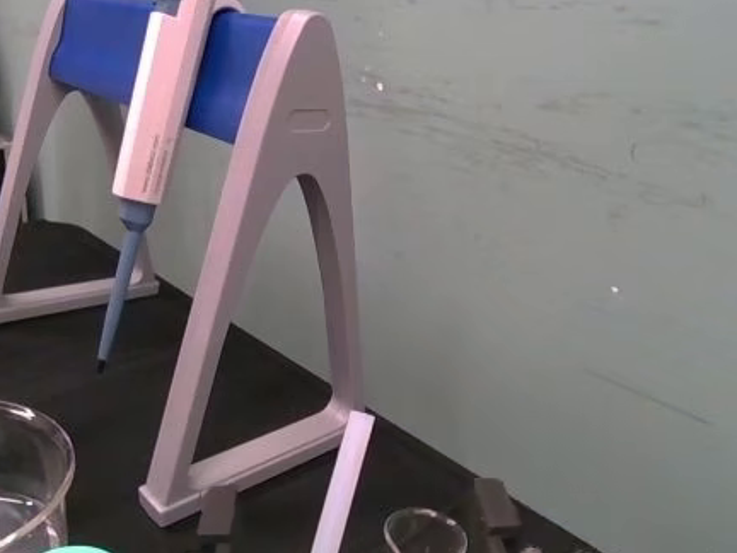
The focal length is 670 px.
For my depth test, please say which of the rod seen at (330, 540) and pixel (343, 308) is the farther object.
pixel (343, 308)
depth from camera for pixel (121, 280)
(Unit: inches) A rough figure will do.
15 in
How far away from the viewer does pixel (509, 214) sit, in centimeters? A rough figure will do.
70 cm
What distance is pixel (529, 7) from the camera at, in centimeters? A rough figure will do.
64 cm
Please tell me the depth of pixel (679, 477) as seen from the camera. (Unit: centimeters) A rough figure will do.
63 cm
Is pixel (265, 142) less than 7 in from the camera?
no
